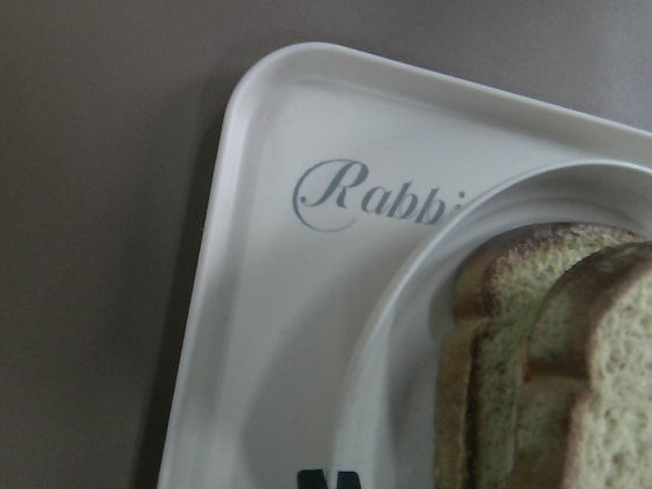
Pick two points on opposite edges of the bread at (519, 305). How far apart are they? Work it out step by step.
True size ≈ 9.1 cm
Opposite edges: (435, 461), (566, 222)
Size in the image = √((566 − 435)² + (461 − 222)²) = 273 px
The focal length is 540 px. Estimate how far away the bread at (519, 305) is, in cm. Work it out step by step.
Distance = focal length × true size / size in the image = 540 × 9.1 / 273 = 18.0 cm
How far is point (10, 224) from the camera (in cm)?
17.3
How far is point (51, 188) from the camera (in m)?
0.177
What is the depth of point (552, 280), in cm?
17.6
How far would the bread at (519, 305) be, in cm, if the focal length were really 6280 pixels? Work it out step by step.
Distance = focal length × true size / size in the image = 6280 × 9.1 / 273 = 209.3 cm
